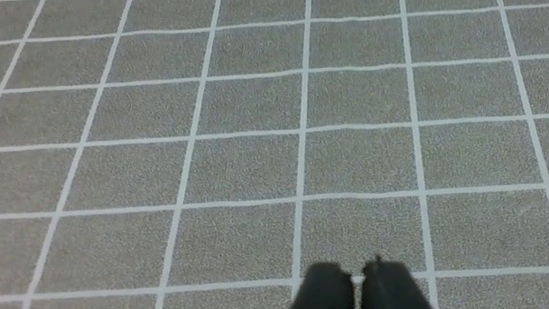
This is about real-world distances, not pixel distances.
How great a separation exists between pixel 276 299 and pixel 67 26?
0.678ft

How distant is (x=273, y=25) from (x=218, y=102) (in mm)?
60

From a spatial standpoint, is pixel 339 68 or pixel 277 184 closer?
pixel 277 184

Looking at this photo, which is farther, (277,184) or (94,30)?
(94,30)

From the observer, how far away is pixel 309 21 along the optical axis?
0.402 metres

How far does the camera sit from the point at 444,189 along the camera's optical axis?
312 mm

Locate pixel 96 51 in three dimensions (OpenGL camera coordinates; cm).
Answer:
(-8.6, 5.0, -40.2)

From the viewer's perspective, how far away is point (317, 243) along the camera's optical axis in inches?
11.81

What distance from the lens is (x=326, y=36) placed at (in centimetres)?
39.2

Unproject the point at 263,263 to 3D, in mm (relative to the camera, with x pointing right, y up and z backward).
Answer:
(-4, -39, -297)

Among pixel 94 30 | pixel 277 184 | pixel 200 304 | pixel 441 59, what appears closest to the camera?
pixel 200 304

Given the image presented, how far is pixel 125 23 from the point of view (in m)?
0.418

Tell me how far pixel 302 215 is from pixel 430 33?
12.6 centimetres

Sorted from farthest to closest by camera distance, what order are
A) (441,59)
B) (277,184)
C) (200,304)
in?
(441,59) → (277,184) → (200,304)

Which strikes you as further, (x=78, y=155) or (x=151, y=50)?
(x=151, y=50)

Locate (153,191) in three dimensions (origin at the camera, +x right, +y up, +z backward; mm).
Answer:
(-48, -14, -330)

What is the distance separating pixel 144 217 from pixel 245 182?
41mm

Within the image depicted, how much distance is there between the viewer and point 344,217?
30.8 centimetres

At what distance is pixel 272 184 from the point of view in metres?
0.325

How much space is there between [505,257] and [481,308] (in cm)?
2.4

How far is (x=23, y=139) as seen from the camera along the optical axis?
361 millimetres

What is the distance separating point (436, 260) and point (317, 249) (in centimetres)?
4.3

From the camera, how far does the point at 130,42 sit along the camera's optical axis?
1.327ft
